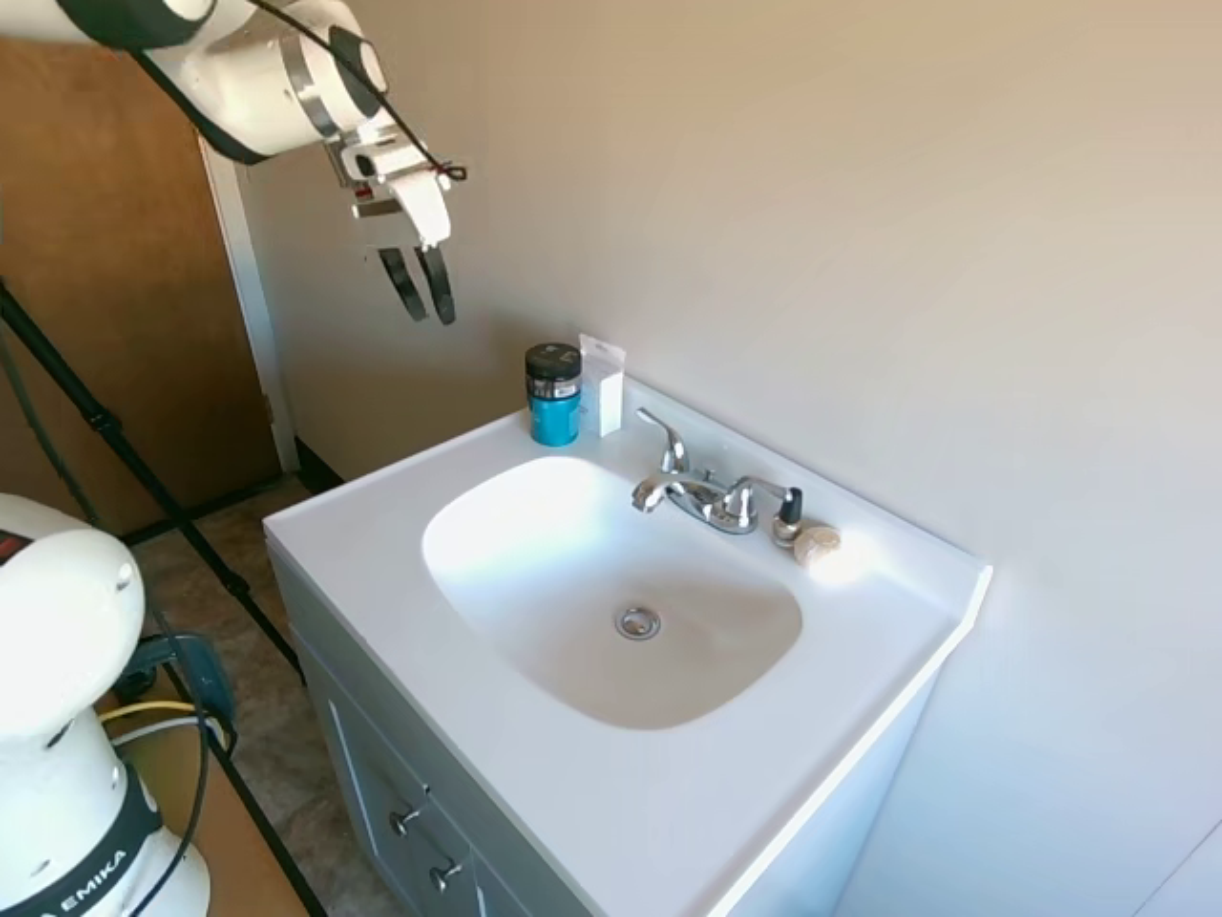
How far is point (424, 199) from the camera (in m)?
0.81
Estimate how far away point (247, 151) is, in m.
0.74
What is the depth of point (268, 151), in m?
0.75
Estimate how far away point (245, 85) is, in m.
0.70
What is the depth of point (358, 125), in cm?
75.2
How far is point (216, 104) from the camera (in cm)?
67.3
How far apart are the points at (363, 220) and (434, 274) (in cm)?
13.1
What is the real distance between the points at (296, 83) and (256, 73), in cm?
3.8
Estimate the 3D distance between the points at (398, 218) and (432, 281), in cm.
8.0
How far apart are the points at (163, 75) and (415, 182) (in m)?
0.25
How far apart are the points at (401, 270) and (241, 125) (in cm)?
26.4
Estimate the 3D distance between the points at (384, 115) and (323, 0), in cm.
11.8
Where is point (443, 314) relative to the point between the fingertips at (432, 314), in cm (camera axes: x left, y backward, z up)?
-2.4, 4.0, -0.8
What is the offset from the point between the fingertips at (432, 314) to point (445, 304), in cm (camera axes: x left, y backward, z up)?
-2.7, 4.3, 0.3
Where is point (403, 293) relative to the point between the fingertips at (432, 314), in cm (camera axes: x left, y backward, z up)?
4.0, -1.3, 3.0
